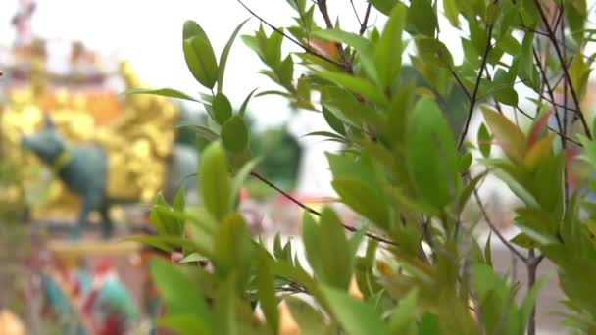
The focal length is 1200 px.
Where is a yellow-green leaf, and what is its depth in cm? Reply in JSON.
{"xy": [215, 180], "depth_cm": 63.0}
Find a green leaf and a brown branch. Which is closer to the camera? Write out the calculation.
Green leaf: at (432, 155), depth ≈ 62.8 cm
Brown branch: at (313, 210), depth ≈ 79.0 cm
Comparison: 62.8 < 79.0
Closer to the camera: green leaf
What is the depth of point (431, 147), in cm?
62.8
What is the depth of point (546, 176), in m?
0.67
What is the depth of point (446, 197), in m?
0.64
